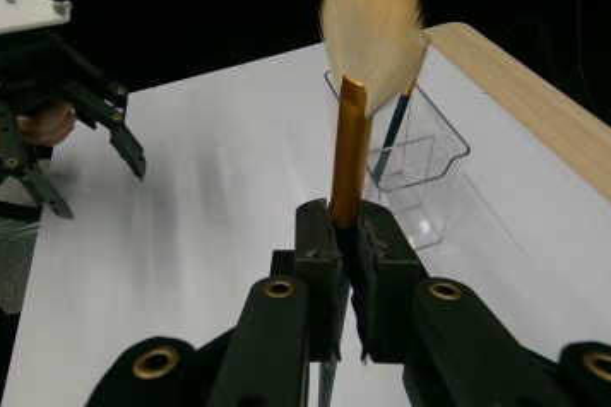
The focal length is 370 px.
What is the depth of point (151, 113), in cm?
47.9
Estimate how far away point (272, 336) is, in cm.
5.7
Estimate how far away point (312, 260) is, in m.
0.075
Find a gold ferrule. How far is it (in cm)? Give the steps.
Pixel: (355, 123)
Opposite edges: (344, 227), (358, 82)
Apparent size = √((358 - 344)² + (227 - 82)²) = 146 px
True size ≈ 3.6 cm
Depth = focal length · true size / apparent size = 370 · 3.6 / 146 = 9.1 cm
